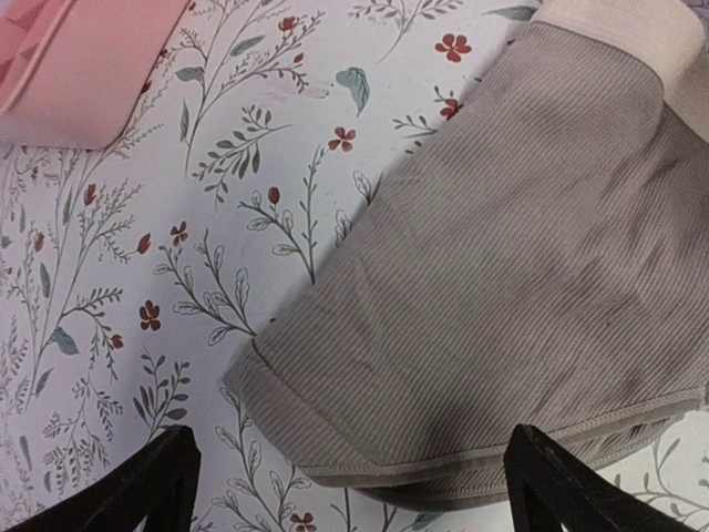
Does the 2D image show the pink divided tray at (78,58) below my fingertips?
no
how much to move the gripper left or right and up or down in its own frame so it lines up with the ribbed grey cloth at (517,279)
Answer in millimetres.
right: 55 mm and up: 31 mm
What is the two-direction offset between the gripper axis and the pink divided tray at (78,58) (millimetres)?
left: 150 mm and up: 123 mm
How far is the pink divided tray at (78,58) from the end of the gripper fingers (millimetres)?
227 mm
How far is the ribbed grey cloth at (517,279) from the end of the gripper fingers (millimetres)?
76 mm
